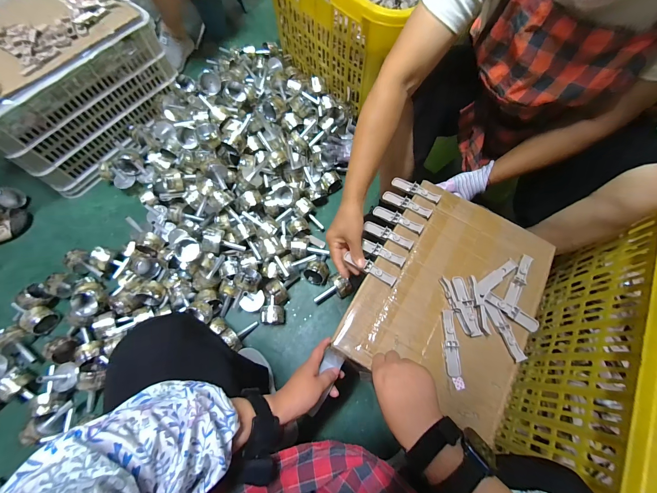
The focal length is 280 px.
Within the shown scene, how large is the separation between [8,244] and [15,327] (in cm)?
28.4

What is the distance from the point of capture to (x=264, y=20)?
1.254 m

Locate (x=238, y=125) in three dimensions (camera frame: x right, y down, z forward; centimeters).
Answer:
(-25.0, -33.7, 78.8)

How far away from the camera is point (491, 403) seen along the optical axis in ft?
1.417

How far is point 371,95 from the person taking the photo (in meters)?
0.478

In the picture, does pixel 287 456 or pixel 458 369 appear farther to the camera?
pixel 458 369

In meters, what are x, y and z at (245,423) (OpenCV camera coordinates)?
(-0.100, 0.214, 0.341)

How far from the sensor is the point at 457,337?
455mm

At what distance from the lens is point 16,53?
25.98 inches

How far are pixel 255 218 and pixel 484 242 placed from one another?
0.566 metres

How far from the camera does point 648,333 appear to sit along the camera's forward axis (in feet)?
1.332

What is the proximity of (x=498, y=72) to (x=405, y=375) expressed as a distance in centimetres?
54.1

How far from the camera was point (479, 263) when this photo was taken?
0.511m

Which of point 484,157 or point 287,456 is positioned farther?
point 484,157

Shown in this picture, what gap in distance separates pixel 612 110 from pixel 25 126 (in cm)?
123.6

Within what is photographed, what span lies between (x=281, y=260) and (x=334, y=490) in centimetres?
48.2

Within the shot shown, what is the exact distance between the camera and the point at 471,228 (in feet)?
1.770

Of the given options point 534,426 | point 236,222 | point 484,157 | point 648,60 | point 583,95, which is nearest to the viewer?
point 648,60

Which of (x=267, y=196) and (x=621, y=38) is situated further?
(x=267, y=196)

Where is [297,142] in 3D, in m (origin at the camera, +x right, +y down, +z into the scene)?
(-0.094, -0.314, 0.853)

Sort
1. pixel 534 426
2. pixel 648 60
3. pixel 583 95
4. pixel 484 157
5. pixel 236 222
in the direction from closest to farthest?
pixel 648 60, pixel 583 95, pixel 534 426, pixel 484 157, pixel 236 222

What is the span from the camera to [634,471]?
0.344 m

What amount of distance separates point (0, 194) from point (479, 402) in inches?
51.40
